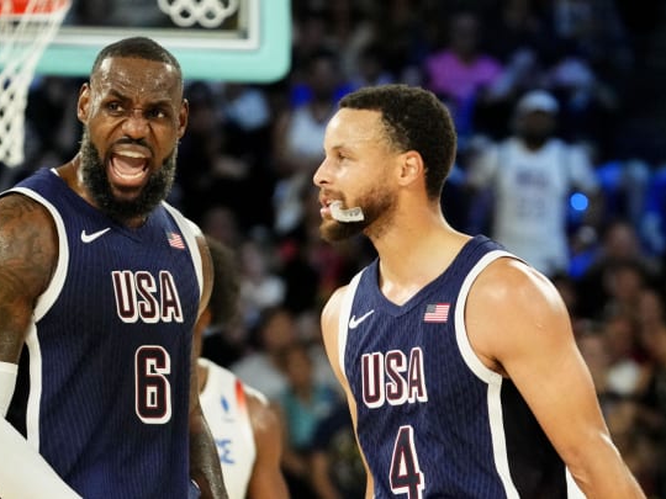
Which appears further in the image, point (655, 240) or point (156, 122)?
point (655, 240)

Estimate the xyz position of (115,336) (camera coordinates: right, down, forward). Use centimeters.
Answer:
(-62, 25, 812)

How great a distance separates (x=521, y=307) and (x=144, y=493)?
121cm

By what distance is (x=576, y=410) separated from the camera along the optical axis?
7917 mm

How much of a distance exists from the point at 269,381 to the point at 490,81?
6.84 metres

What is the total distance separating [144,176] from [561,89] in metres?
17.6

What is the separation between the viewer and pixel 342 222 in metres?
8.93

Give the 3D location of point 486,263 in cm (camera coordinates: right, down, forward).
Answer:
(45, 4, 838)

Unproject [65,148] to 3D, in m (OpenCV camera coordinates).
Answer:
(-1.96, -0.74, 20.80)

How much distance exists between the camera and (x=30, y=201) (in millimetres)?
8113

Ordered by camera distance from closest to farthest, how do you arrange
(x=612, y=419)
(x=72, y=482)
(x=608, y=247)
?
(x=72, y=482) < (x=612, y=419) < (x=608, y=247)

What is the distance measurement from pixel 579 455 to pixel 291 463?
9.36 metres

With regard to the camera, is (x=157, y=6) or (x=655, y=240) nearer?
(x=157, y=6)

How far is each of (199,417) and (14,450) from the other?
177cm

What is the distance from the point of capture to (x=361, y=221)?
8.92 metres

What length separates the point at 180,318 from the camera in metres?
8.50

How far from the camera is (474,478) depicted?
818 cm

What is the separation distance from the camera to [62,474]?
7.97 m

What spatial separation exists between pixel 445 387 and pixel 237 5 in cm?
423

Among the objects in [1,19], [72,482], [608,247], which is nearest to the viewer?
[72,482]

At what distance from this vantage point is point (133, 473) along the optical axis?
8148 mm

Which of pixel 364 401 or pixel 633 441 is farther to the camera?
pixel 633 441

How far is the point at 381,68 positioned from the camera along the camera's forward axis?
25.4 m
